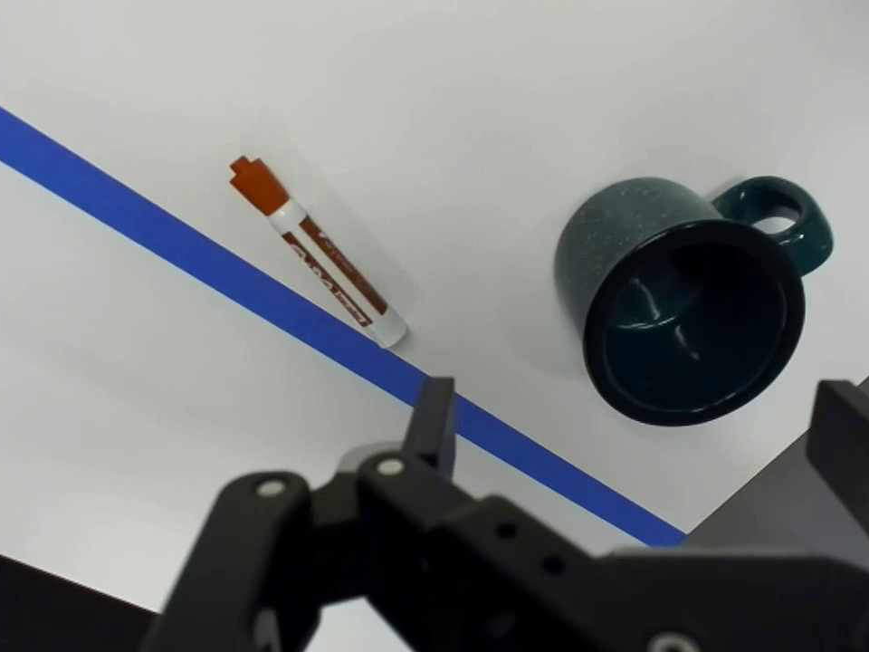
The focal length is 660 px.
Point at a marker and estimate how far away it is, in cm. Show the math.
Position in the image: (328, 262)
Endpoints: (236, 159), (399, 341)
Size in pixels = sqrt((399 - 236)^2 + (341 - 159)^2) = 244 px
True size ≈ 12.3 cm
Distance from the camera = focal length * true size / size in pixels = 660 * 12.3 / 244 = 33.3 cm
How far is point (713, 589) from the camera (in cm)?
8.9
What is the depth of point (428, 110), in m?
0.320
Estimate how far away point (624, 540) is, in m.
0.470
